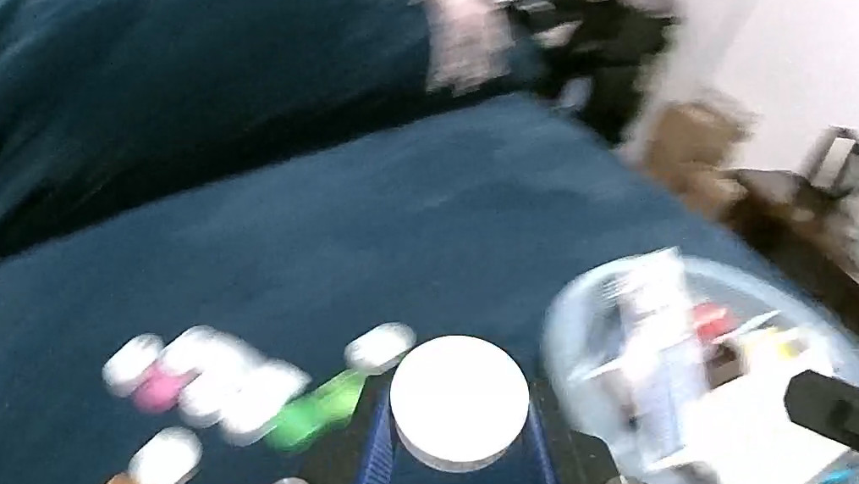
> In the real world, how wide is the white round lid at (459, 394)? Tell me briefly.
Around 30 mm across.
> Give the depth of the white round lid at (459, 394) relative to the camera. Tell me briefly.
Roughly 113 mm.
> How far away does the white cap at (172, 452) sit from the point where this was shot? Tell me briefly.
Around 246 mm.
